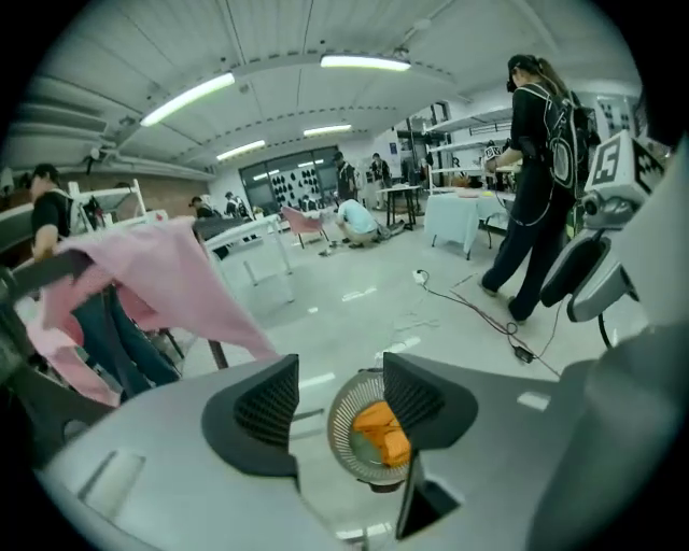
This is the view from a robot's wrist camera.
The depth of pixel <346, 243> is 2.7 meters.
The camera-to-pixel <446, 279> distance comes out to 1.3 meters.
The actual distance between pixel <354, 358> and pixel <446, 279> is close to 1.1 meters.
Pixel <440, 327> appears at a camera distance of 0.9 meters.
